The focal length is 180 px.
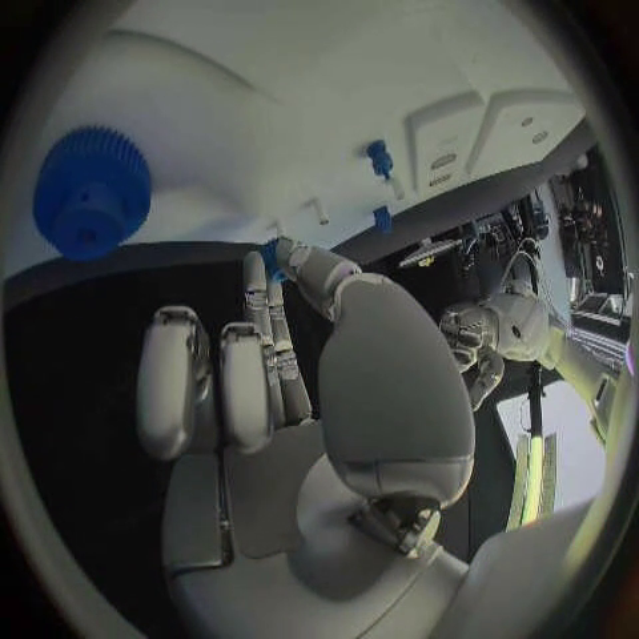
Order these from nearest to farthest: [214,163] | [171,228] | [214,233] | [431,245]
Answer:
[214,163] → [171,228] → [214,233] → [431,245]

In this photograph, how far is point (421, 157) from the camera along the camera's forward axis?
0.104 metres

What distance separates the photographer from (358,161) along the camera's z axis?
10.9cm

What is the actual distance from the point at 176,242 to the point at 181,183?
6.3 cm

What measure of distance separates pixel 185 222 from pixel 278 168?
2.80 inches

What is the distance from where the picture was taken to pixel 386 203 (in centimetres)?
18.9

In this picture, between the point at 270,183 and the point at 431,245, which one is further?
the point at 431,245

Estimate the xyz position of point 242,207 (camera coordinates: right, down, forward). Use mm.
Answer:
(-53, -66, 116)

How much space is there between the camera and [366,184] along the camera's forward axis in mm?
141

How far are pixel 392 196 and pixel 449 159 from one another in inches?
2.95

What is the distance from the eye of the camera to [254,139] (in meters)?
0.068

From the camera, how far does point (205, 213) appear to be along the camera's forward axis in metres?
0.102

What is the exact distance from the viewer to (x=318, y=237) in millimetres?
233

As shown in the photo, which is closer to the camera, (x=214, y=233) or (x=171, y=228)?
(x=171, y=228)

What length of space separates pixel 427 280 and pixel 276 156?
94.12 inches

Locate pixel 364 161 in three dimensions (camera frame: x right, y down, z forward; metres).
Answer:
(0.036, -0.092, 0.110)

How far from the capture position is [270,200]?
122 mm

